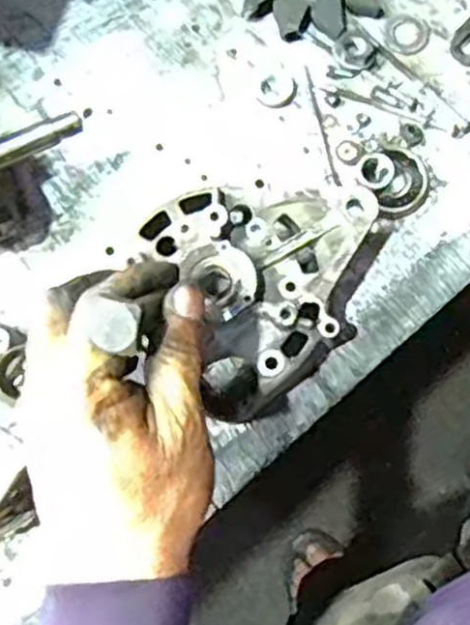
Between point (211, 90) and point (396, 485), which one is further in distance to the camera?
point (396, 485)

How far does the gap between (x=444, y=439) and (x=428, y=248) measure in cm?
93.2

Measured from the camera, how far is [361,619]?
1.861 ft

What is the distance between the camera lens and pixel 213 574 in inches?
48.85

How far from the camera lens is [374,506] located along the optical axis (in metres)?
1.30

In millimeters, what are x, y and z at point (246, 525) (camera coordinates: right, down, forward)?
(21, 346, 1276)

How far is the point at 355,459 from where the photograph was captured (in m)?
1.32

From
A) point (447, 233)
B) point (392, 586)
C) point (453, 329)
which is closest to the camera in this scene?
point (447, 233)

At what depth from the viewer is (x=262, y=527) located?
4.199 feet

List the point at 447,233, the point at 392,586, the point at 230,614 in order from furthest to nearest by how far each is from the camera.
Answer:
the point at 230,614, the point at 392,586, the point at 447,233

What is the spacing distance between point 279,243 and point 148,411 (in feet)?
0.47

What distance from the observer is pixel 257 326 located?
42.7 centimetres

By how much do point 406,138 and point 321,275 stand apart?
0.432ft

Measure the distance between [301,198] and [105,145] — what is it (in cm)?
15.6

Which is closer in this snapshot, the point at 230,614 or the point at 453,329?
the point at 230,614

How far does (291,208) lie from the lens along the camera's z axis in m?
0.43

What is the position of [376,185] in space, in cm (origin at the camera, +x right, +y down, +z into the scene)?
(8.9, -8.0, 46.9)

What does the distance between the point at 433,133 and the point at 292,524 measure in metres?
0.93

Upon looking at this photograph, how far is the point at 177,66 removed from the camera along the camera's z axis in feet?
1.70

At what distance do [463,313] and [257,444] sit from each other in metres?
0.99

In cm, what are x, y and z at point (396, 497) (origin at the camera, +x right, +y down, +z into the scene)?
(27.6, 31.5, 130.4)

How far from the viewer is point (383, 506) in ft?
4.26

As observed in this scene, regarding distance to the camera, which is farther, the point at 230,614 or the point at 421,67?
the point at 230,614
